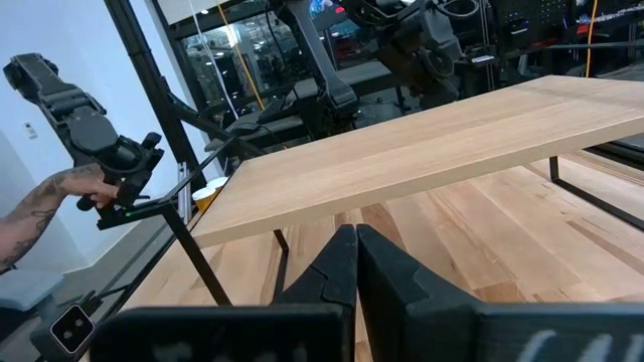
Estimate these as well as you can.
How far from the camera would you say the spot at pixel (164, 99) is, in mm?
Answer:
696 millimeters
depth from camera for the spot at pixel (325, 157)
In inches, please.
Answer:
13.6 inches
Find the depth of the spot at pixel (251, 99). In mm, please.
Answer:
3612 millimeters
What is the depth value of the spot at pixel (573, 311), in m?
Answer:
0.035 meters
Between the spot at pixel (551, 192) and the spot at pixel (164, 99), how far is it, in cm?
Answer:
72.9 centimeters
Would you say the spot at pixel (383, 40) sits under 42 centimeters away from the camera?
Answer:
No
